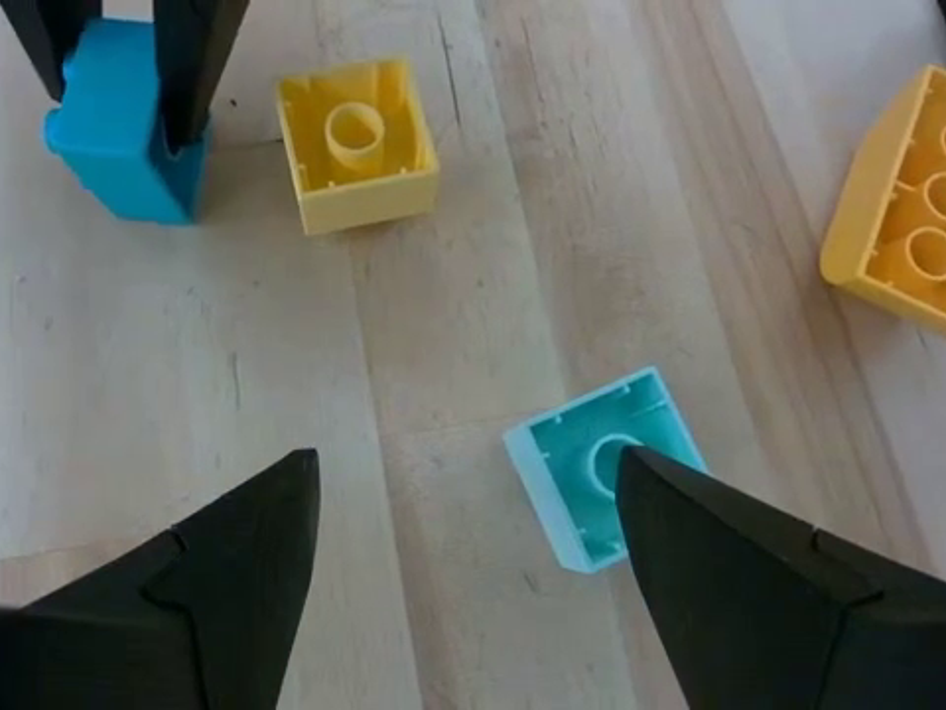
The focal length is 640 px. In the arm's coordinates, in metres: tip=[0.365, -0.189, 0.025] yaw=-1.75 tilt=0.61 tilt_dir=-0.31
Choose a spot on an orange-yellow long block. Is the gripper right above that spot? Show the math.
Orange-yellow long block: pixel (923, 198)
Spot straight below the gripper: (446, 486)
Gap right in the image: about 0.109 m
Gap up in the image: about 0.064 m
Image right, in the arm's axes = (cos(yaw), sin(yaw)) = (cos(-1.75), sin(-1.75)) = (-0.178, -0.984)
Image up, in the arm's axes = (-sin(yaw), cos(yaw)) = (0.984, -0.178)
Move = gap right * image right + gap up * image up = 0.109 * (-0.178, -0.984) + 0.064 * (0.984, -0.178) = (0.044, -0.119) m
New position = tip + move = (0.365, -0.189) + (0.044, -0.119) = (0.409, -0.308) m
Distance to move = sqrt(0.044^2 + (-0.119)^2) = 0.127 m
Lined up (within 0.02 m)? 0.127 >= 0.02, so no
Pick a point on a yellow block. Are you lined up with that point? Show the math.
Yellow block: pixel (355, 142)
Spot straight below the gripper: (446, 486)
Gap right in the image: about -0.022 m
Gap up in the image: about 0.076 m
Image right, in the arm's axes = (cos(yaw), sin(yaw)) = (cos(-1.75), sin(-1.75)) = (-0.178, -0.984)
Image up, in the arm's axes = (-sin(yaw), cos(yaw)) = (0.984, -0.178)
Move = gap right * image right + gap up * image up = -0.022 * (-0.178, -0.984) + 0.076 * (0.984, -0.178) = (0.079, 0.008) m
New position = tip + move = (0.365, -0.189) + (0.079, 0.008) = (0.444, -0.181) m
Distance to move = sqrt(0.079^2 + 0.008^2) = 0.079 m
Lined up (within 0.02 m)? 0.079 >= 0.02, so no
